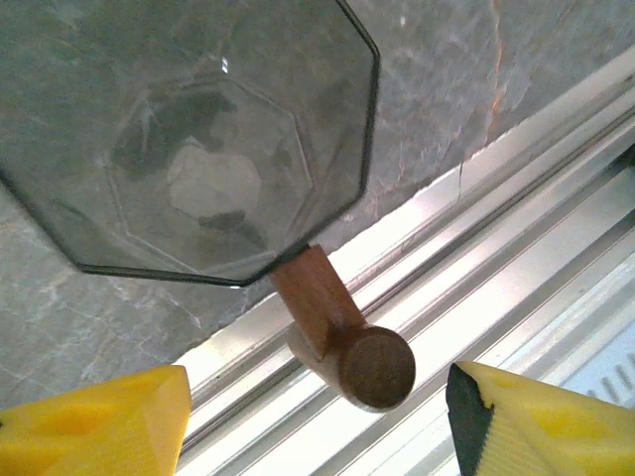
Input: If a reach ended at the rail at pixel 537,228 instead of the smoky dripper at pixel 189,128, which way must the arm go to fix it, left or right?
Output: left
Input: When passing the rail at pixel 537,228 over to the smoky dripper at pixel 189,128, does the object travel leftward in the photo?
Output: yes
